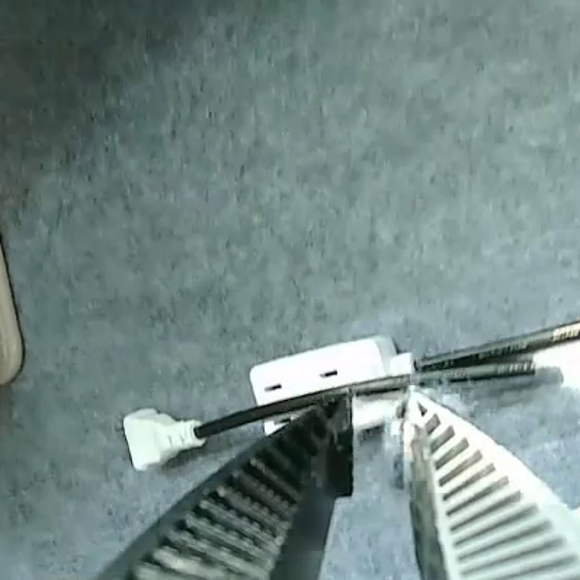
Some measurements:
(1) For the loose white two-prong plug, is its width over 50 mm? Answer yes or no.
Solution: no
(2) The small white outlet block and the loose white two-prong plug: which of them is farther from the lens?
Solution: the loose white two-prong plug
